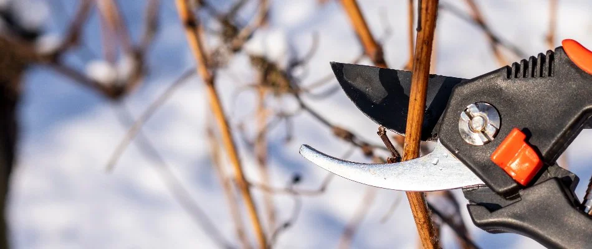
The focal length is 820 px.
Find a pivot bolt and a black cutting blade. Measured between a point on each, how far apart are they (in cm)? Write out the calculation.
Pivot bolt: pixel (479, 123), depth ≈ 28.4 cm
Black cutting blade: pixel (393, 94), depth ≈ 29.4 cm
Gap in the image plane ≈ 3.1 cm
Depth gap = 29.4 - 28.4 = 1.0 cm
Straight-line distance = √(gap in the image plane² + depth gap²) = √(3.1² + 1.0²) = 3.3 cm
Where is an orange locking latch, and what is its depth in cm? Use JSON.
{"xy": [517, 157], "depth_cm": 27.4}
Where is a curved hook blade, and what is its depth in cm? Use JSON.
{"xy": [402, 172], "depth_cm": 27.4}
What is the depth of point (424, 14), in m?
0.234
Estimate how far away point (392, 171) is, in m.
0.275
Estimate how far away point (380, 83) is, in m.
0.294
